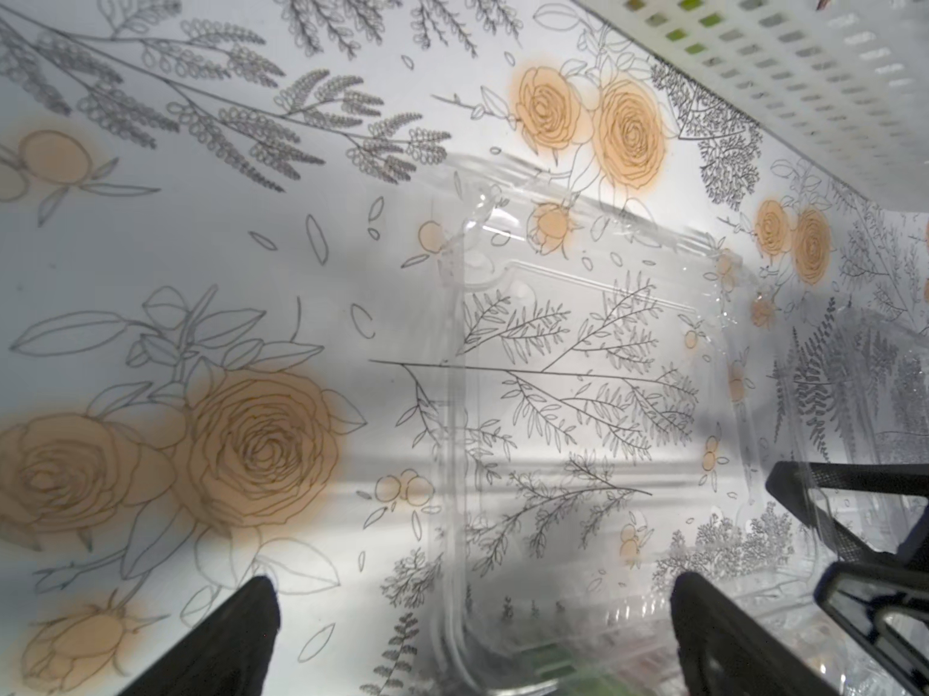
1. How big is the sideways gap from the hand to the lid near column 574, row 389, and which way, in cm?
4.1 cm to the right
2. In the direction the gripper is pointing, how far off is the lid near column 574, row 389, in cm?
7.6 cm
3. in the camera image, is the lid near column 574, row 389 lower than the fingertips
no
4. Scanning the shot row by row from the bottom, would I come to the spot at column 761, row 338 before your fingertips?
no
